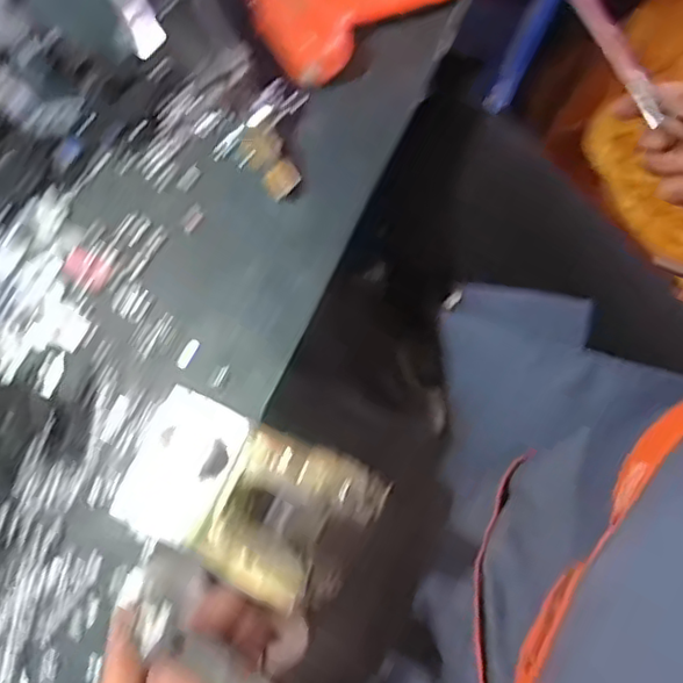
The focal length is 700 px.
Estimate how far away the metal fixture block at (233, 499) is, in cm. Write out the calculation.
Opposite edges: (142, 440), (355, 557)
Real size ≈ 13.4 cm
Size in pixels = √((355 - 142)² + (557 - 440)²) = 243 px
Depth = focal length · real size / size in pixels = 700 · 13.4 / 243 = 38.6 cm
